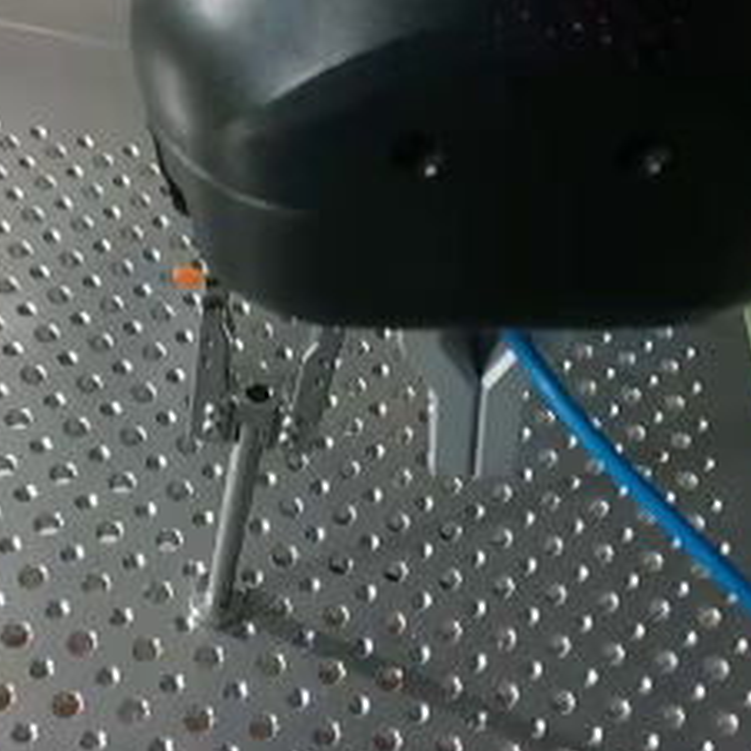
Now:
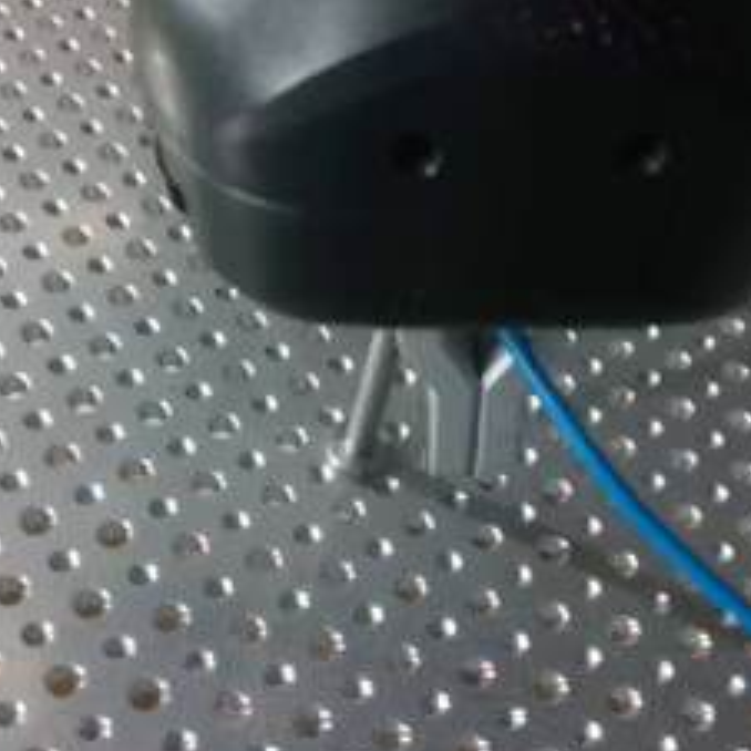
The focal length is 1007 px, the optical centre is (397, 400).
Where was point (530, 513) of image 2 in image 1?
[369, 646]
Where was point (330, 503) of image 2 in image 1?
[193, 652]
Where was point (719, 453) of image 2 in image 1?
[532, 578]
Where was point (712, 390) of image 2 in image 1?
[529, 519]
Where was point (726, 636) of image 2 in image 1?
[534, 747]
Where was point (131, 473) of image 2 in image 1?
[13, 636]
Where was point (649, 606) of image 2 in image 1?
[471, 725]
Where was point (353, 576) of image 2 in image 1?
[214, 719]
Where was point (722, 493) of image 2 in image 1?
[535, 615]
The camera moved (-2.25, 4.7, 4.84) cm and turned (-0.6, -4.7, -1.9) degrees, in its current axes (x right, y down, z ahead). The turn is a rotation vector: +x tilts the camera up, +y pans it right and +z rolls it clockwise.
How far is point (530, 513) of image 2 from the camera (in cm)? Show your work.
In image 1: (369, 646)
Lens distortion: small
Without the rotation = (369, 646) rotated by (0.6, 4.7, 1.9) degrees = (444, 635)
Shift in y = 635 - 513 = 122 px
Pixels from centre = 635 - 400 = 235 px
Depth = (focal length * move down - pixels from centre * move ahead) / shift = (1007 * 4.7 - 235 * 4.84) / 122 = (4732.9 - 1137.4) / 122 = 3595.5 / 122 = 29.5 cm
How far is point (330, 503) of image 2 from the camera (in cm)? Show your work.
In image 1: (193, 652)
Lens distortion: small
Without the rotation = (193, 652) rotated by (0.6, 4.7, 1.9) degrees = (270, 632)
Shift in y = 632 - 503 = 129 px
Pixels from centre = 632 - 400 = 232 px
Depth = (focal length * move down - pixels from centre * move ahead) / shift = (1007 * 4.7 - 232 * 4.84) / 129 = (4732.9 - 1122.88) / 129 = 3610.02 / 129 = 28.0 cm
